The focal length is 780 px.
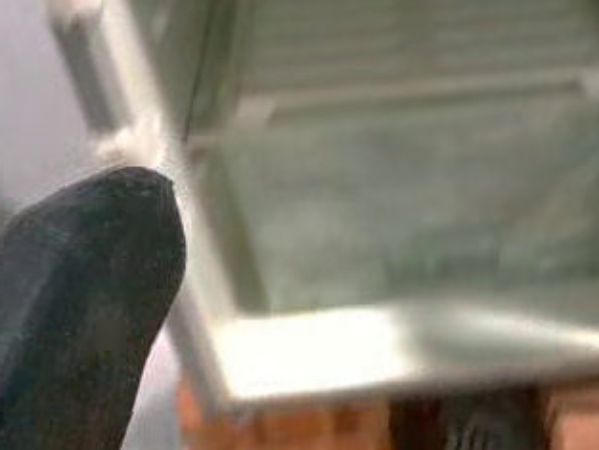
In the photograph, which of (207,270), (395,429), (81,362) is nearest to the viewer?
(81,362)

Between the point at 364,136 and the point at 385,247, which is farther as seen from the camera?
the point at 385,247

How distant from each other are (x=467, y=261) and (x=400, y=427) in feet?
0.668

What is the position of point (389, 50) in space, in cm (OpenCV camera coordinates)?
(7.5, -14.6, 63.2)

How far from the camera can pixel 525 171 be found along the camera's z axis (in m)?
0.650

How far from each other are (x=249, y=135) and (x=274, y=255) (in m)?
0.143

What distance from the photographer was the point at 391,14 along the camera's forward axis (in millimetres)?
680

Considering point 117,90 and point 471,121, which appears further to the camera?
point 471,121

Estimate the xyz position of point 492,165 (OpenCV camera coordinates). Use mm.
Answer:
(165, -51, 645)

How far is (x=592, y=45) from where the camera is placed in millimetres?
594

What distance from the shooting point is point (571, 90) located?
22.99 inches

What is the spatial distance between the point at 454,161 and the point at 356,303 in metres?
0.194

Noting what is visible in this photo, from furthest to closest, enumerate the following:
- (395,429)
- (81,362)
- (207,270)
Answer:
(395,429) → (207,270) → (81,362)

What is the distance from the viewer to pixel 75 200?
0.278 feet

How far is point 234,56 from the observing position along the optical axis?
0.661 meters

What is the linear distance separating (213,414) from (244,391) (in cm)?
3.8

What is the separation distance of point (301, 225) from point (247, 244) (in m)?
0.053

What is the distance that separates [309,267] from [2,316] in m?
0.664

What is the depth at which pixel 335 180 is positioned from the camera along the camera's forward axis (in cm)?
65.4

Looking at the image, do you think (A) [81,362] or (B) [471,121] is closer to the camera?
(A) [81,362]

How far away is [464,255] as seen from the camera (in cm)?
72.7

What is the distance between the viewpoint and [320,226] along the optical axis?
2.276ft

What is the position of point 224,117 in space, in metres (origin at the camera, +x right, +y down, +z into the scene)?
(-0.058, -0.086, 0.617)
